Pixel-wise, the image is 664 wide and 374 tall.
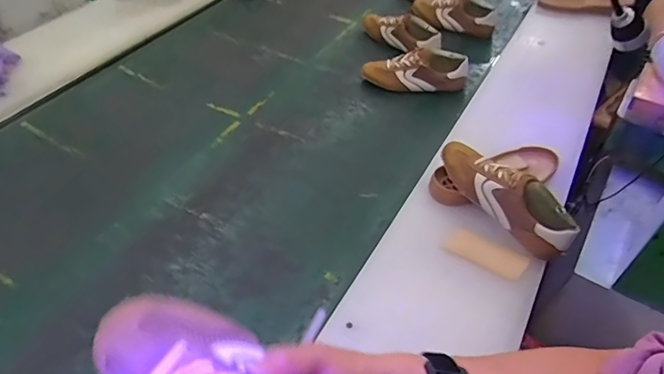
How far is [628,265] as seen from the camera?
0.796 meters

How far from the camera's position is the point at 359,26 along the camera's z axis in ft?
4.581

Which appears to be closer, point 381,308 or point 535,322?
point 381,308

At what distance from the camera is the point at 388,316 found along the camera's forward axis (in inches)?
28.11

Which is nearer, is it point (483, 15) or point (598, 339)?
point (598, 339)

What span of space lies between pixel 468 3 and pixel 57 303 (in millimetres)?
1258

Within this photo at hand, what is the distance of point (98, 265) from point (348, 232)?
0.427 metres

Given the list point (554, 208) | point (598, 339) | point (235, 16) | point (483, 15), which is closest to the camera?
point (554, 208)

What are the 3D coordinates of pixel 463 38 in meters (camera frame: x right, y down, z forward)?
(0.393, -0.443, 1.402)

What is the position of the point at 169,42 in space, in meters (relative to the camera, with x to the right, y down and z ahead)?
(-0.461, -0.409, 1.329)

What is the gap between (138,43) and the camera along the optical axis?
1.308 meters

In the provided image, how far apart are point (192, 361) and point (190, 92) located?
0.956 metres

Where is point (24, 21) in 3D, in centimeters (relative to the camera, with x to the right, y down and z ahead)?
(-82.8, -44.6, 126.0)

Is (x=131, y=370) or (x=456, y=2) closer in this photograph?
(x=131, y=370)

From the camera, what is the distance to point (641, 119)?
907mm

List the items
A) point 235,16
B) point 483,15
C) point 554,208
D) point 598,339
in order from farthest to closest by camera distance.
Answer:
point 235,16 → point 483,15 → point 598,339 → point 554,208

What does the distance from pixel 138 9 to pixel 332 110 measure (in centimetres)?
71.4

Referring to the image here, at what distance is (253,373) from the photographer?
293mm

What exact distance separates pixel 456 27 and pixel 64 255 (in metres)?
1.176

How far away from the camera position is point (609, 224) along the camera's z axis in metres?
0.929

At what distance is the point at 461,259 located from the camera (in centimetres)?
74.2

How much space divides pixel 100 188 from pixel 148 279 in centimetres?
25.6

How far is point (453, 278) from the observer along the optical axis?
72.7 cm
